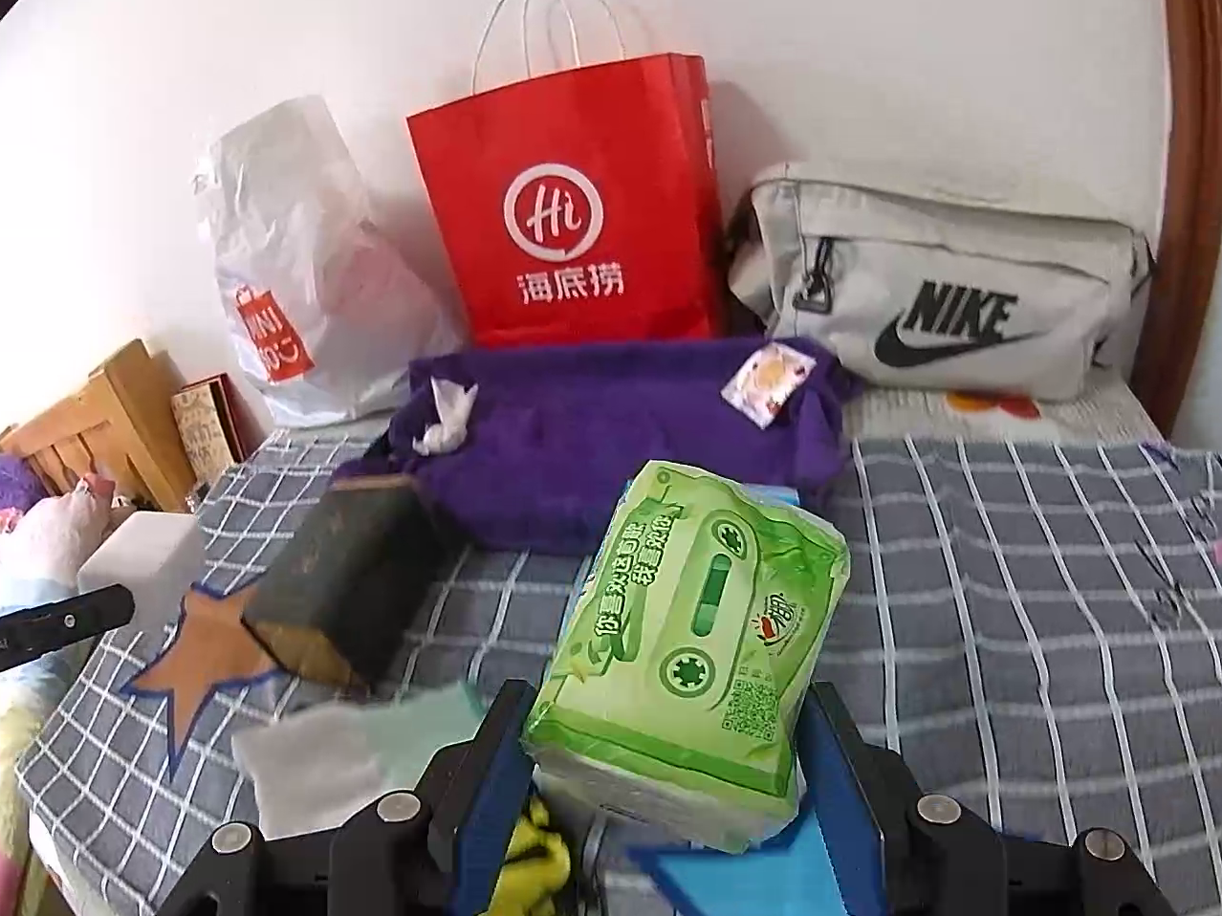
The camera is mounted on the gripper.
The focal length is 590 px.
Suppose the planner mirrors the frame horizontally. Which side, left or right, holds the grey Nike bag at (930, 288)? left
If I add a logo on one half, which half makes it overlap the grey Nike bag at (930, 288), right or left? right
